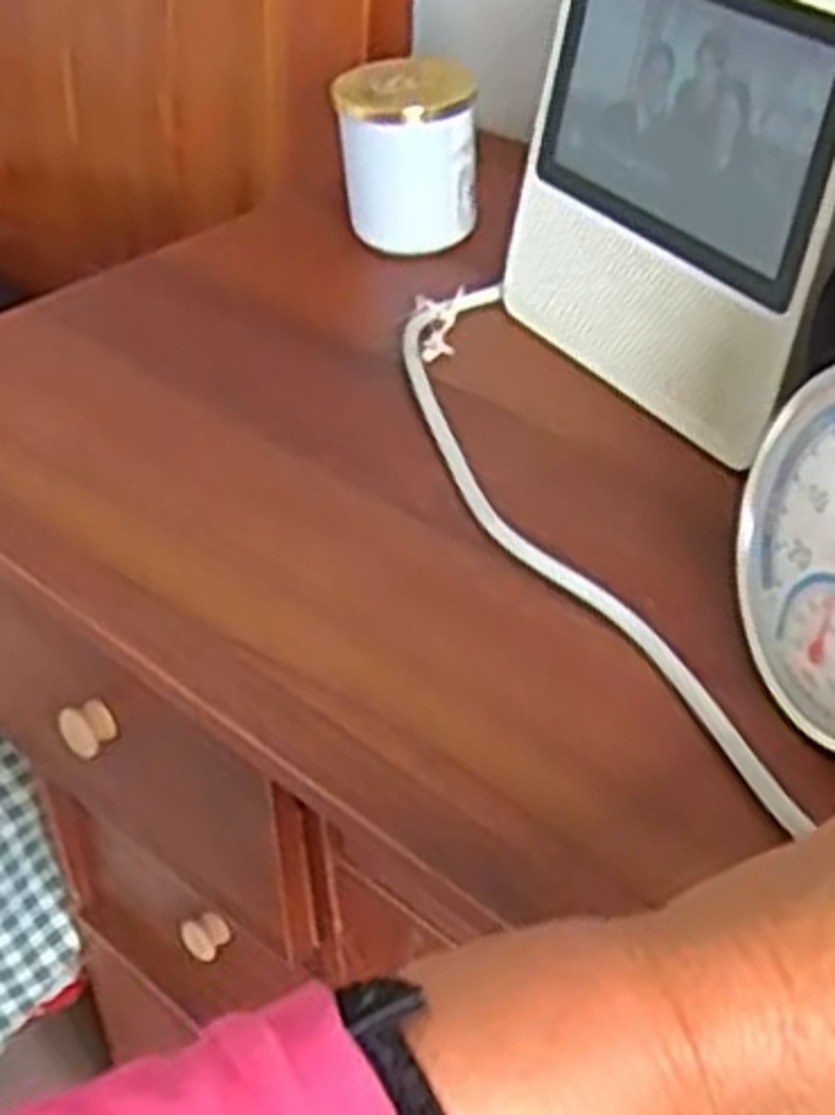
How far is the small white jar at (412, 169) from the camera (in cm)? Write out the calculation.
Opposite edges: (406, 55), (406, 257)
Real size ≈ 10.6 cm
Size in pixels = 257 - 55 = 202 px
Focal length ≈ 1490 px
Depth = focal length · real size / size in pixels = 1490 · 10.6 / 202 = 78.2 cm
